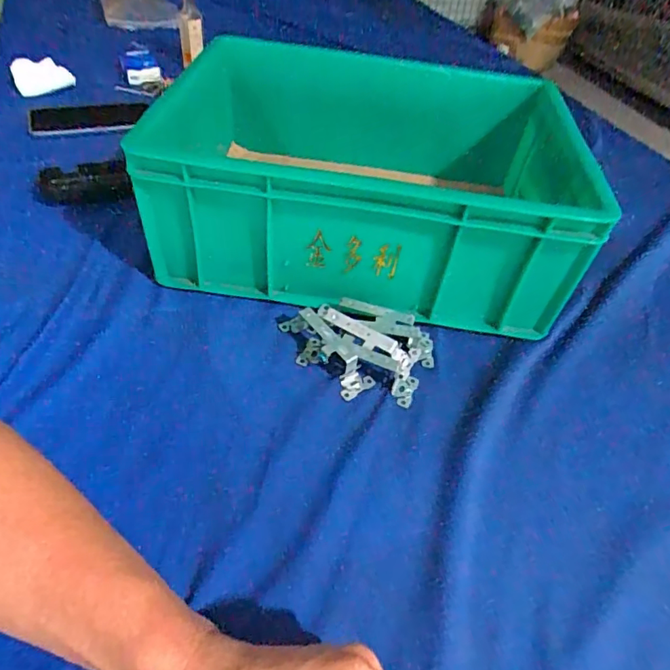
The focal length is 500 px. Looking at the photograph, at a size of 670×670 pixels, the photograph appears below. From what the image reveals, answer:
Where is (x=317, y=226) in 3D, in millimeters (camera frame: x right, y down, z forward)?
(-15, -93, 425)

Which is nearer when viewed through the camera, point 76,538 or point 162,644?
point 162,644

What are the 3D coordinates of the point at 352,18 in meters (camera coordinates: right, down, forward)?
(0.054, -0.995, 1.572)

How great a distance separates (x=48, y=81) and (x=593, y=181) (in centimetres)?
74.3

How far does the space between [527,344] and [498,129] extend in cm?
30.7

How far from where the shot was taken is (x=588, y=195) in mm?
425

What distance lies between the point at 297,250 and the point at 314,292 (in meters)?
0.050

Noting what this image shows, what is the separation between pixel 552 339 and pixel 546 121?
0.255 m

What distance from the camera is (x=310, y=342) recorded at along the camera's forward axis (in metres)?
0.455

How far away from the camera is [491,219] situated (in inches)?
15.63

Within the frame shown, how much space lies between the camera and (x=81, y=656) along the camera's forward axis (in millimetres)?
250

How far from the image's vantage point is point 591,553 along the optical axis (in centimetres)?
34.8

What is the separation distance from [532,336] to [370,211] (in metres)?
0.208

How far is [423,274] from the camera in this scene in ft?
1.495

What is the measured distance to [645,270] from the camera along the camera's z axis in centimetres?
58.1

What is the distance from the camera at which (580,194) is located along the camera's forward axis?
0.438m

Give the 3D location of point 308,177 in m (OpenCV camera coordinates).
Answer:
(-0.020, -0.122, 0.385)

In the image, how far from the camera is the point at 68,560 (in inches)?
10.37

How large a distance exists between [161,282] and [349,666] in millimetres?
378

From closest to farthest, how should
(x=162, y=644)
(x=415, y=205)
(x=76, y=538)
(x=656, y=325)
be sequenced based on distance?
(x=162, y=644)
(x=76, y=538)
(x=415, y=205)
(x=656, y=325)

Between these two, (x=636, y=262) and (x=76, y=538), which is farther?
(x=636, y=262)

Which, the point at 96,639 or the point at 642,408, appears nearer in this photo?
the point at 96,639

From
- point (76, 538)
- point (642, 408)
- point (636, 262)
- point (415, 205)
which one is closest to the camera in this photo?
point (76, 538)
